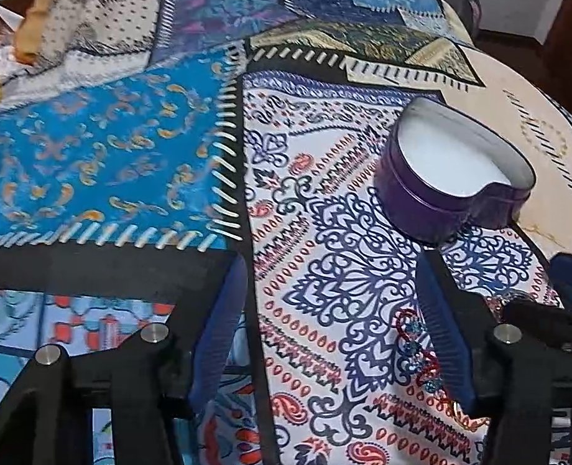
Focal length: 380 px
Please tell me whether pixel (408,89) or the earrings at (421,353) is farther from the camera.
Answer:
Checking pixel (408,89) against the earrings at (421,353), the farther from the camera turns out to be pixel (408,89).
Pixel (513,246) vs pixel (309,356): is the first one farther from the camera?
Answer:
yep
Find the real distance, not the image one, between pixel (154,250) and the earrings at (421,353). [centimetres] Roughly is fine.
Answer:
The distance separating pixel (154,250) and the earrings at (421,353) is roughly 13 cm.
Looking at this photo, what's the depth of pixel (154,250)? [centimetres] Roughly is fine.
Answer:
The depth of pixel (154,250) is 18 cm.
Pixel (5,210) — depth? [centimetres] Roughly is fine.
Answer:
Pixel (5,210) is at a depth of 19 cm.
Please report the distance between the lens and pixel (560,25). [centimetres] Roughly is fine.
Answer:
Measured from the camera, pixel (560,25) is 147 cm away.
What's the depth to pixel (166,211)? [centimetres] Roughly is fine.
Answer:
The camera sees pixel (166,211) at a depth of 20 cm.
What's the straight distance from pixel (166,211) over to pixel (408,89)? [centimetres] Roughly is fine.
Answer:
Between pixel (166,211) and pixel (408,89), the distance is 22 cm.
